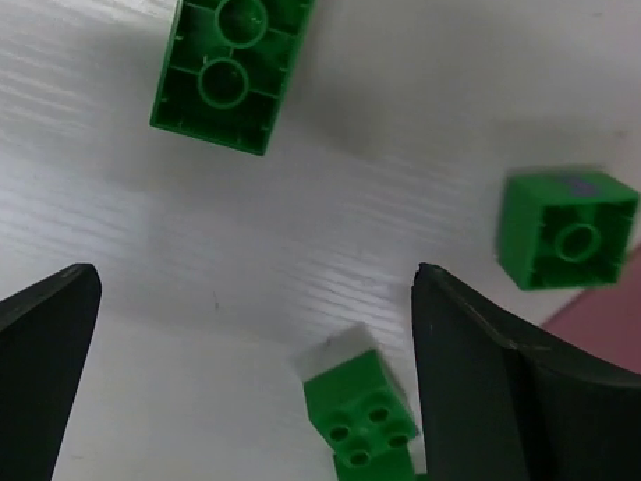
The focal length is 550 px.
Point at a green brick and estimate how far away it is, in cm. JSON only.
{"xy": [360, 414], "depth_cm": 19.5}
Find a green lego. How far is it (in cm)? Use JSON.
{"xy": [245, 0], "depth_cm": 13.9}
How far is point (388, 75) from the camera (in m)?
0.163
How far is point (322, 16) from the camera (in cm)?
15.5
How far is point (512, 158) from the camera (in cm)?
17.7
